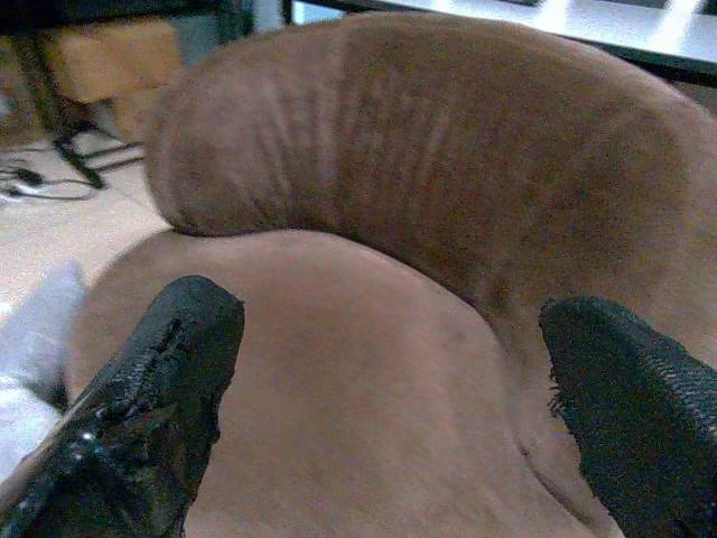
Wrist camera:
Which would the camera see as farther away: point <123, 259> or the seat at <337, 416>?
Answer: point <123, 259>
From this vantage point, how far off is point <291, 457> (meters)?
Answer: 0.44 m
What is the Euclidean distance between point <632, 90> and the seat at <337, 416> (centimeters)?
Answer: 50 cm
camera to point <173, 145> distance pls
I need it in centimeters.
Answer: 68 cm
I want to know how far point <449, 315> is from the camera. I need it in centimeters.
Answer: 65 cm
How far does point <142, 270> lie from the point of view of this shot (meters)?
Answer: 0.66 m
